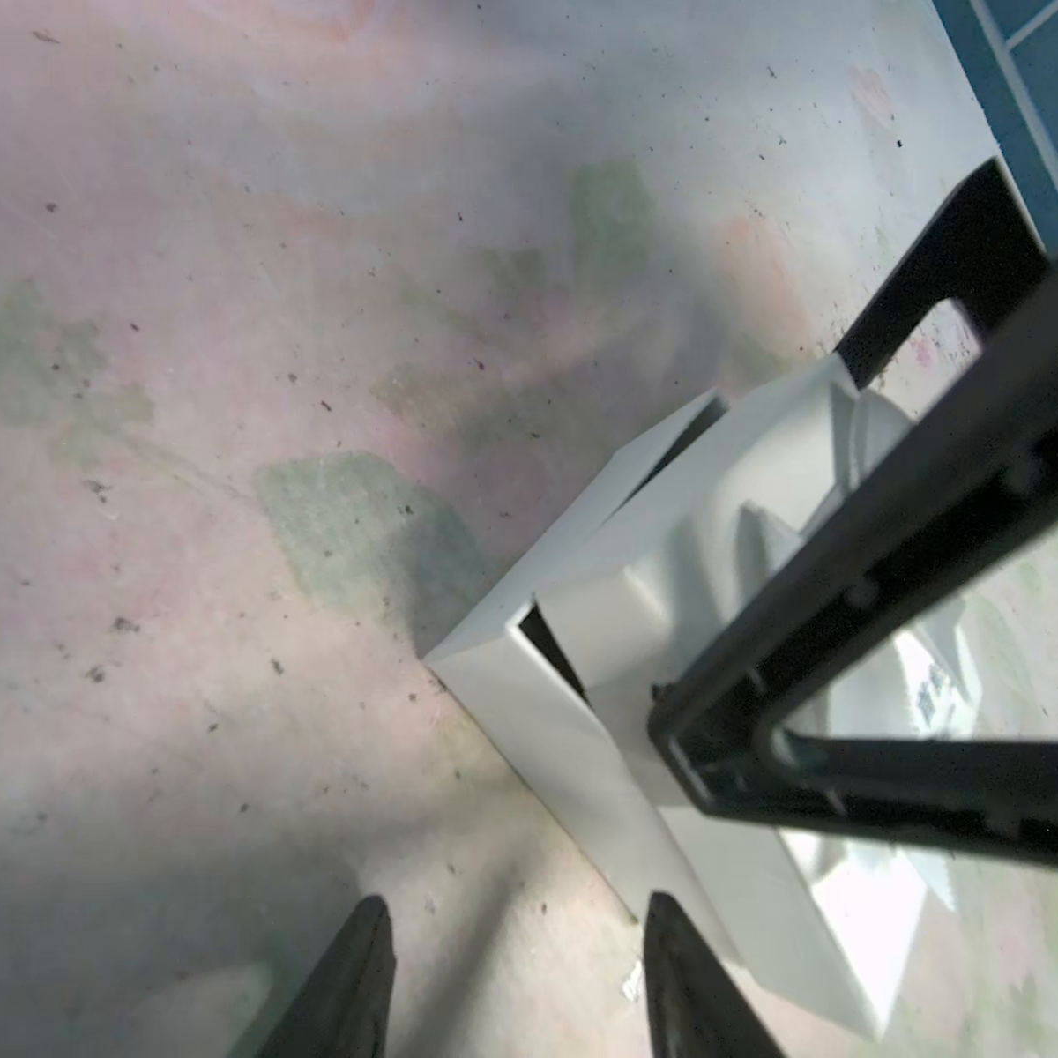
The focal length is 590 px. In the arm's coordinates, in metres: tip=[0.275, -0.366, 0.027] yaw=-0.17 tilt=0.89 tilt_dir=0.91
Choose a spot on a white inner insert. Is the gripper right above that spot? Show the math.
White inner insert: pixel (649, 569)
Spot straight below the gripper: (485, 891)
Gap right in the image ≈ 0.002 m
Gap up in the image ≈ 0.045 m
Image right, in the arm's axes = (cos(yaw), sin(yaw)) = (cos(-0.17), sin(-0.17)) = (0.986, -0.169)
Image up, in the arm's axes = (-sin(yaw), cos(yaw)) = (0.169, 0.986)
Move = gap right * image right + gap up * image up = 0.002 * (0.986, -0.169) + 0.045 * (0.169, 0.986) = (0.010, 0.044) m
New position = tip + move = (0.275, -0.366) + (0.010, 0.044) = (0.285, -0.322) m
Distance to move = sqrt(0.010^2 + 0.044^2) = 0.045 m
Lined up (within 0.02 m)? 0.045 >= 0.02, so no
